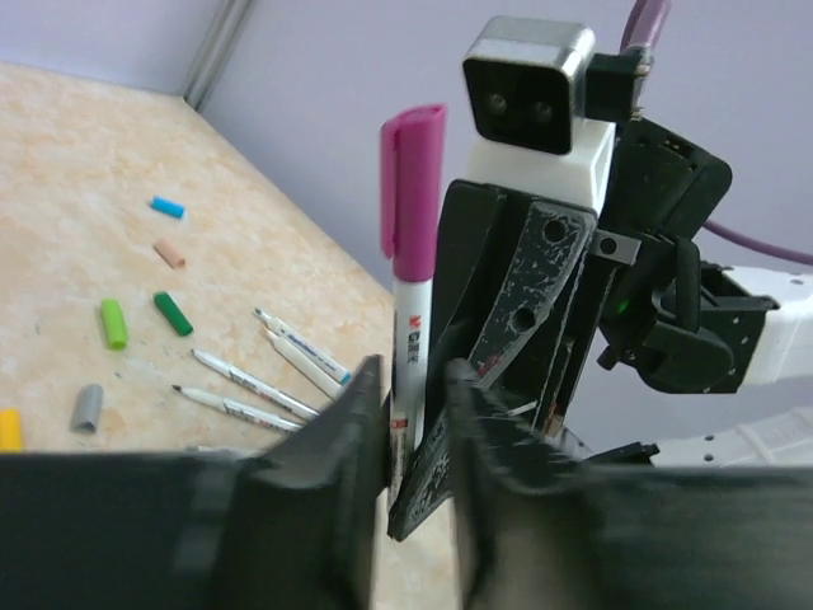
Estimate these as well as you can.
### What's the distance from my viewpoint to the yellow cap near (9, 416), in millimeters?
263 millimeters

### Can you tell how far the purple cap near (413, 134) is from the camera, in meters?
0.094 meters

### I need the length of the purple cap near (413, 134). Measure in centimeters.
3.8 centimeters

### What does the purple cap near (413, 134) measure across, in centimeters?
1.3 centimeters

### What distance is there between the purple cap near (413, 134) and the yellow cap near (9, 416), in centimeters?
29.0 centimeters

